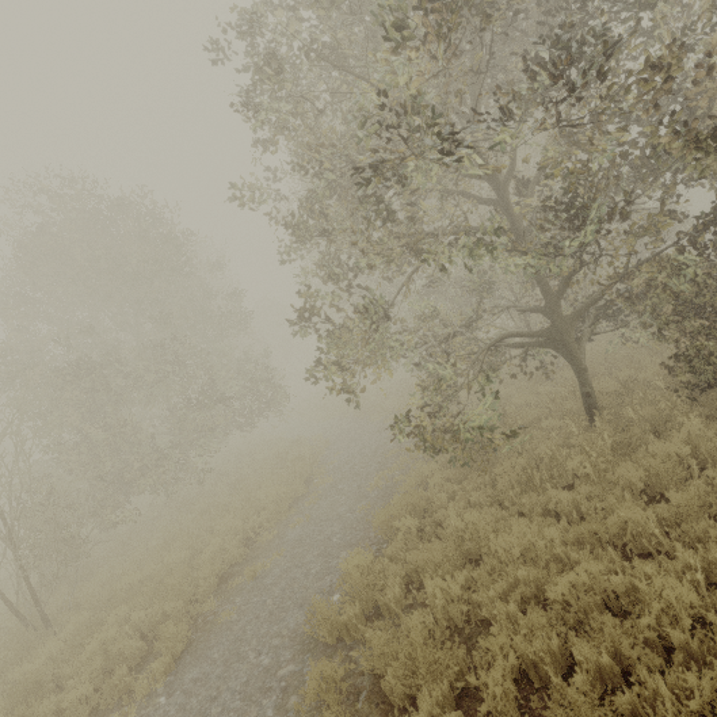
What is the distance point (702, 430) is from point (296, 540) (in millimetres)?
8387

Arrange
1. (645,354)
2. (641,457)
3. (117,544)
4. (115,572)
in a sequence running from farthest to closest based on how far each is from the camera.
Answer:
(117,544)
(115,572)
(645,354)
(641,457)

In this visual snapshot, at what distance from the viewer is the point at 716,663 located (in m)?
3.47

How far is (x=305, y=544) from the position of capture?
10.1 metres

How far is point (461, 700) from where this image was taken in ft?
15.9

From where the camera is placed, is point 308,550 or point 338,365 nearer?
point 338,365

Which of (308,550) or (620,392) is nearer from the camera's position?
(308,550)

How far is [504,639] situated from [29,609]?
1190 centimetres

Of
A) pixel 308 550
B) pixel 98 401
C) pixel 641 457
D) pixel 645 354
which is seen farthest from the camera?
pixel 98 401

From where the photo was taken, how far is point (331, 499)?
484 inches

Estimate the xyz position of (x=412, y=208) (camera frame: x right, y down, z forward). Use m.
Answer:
(0.93, -2.62, 7.36)

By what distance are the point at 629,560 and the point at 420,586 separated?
292cm

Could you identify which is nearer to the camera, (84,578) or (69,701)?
(69,701)

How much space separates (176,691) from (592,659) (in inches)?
236

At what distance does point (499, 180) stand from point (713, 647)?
24.9ft

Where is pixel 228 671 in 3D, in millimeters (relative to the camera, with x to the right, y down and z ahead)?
(-1983, 4708, 6846)

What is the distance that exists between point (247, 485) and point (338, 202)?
10.2 meters

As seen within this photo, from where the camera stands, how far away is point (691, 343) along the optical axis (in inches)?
303

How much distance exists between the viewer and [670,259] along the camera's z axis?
7.24 m

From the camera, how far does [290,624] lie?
7386 mm

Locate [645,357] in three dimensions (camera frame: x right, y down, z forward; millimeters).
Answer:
(7557, -77, 11651)

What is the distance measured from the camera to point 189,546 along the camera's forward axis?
12.0 metres

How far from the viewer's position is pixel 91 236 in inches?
670
